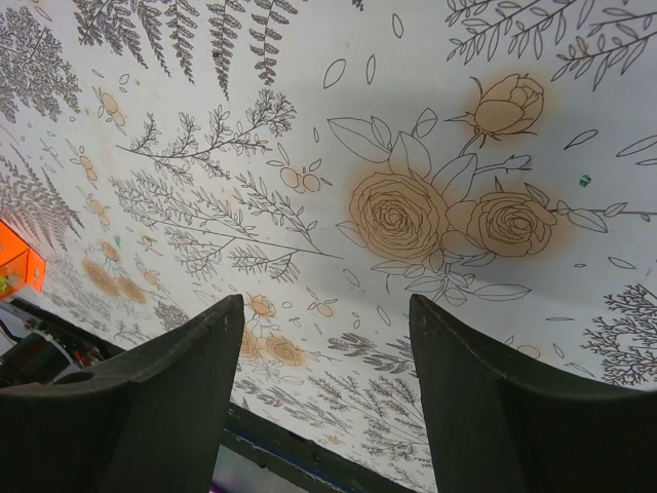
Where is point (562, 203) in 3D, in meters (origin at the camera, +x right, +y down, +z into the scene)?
(0.072, -0.015, 0.123)

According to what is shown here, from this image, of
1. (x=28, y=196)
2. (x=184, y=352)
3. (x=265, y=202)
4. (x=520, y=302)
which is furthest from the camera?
(x=28, y=196)

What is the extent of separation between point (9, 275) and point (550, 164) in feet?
1.548

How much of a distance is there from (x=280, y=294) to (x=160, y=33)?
13.5 centimetres

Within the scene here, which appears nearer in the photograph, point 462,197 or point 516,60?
point 516,60

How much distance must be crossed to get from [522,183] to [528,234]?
0.019m

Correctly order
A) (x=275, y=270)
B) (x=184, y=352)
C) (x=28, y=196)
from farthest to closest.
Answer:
(x=28, y=196) > (x=275, y=270) > (x=184, y=352)

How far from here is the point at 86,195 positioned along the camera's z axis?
0.870 feet

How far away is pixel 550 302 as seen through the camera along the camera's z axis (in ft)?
0.478

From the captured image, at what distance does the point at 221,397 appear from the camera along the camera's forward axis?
0.118 metres

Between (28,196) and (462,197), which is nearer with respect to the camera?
(462,197)

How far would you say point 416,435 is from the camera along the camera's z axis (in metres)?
0.246

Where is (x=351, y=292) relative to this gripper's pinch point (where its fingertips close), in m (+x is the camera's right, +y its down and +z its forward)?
(0.012, 0.001, 0.046)

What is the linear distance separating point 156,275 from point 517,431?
0.886 ft

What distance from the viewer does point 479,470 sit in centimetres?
7.9

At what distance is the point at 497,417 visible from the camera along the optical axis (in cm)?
7.0

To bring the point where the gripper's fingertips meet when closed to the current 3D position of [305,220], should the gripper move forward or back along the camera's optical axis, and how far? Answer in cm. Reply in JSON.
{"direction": "forward", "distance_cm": 3.2}

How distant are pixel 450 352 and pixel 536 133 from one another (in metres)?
0.068

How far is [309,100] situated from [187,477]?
0.121 m

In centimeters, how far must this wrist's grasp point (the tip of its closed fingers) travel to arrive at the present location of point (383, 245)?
3.7

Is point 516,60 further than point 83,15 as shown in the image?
No

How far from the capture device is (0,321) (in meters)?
0.580

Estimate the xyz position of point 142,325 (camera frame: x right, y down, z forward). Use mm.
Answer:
(-167, 66, 359)

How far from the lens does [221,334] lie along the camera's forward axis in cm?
11.8

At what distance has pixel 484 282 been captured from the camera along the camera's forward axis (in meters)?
0.155

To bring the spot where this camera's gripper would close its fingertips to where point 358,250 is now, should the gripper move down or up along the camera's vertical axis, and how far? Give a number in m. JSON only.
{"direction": "up", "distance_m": 0.020}

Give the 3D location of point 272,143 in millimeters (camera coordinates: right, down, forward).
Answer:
(-23, -44, 164)
